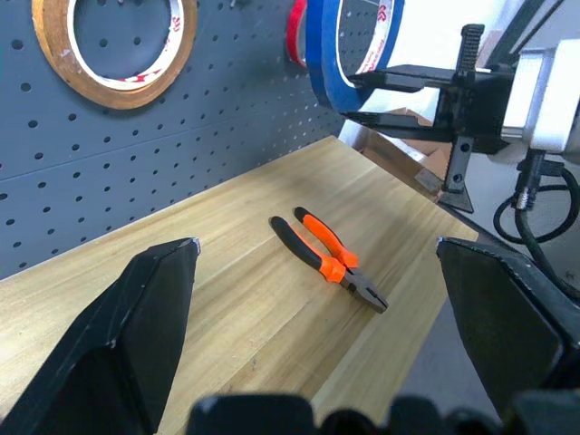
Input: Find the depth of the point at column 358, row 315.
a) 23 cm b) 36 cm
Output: b
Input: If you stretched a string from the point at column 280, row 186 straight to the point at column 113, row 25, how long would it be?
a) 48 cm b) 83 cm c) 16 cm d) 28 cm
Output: d
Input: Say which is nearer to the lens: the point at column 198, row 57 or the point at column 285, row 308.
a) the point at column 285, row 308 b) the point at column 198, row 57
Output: b
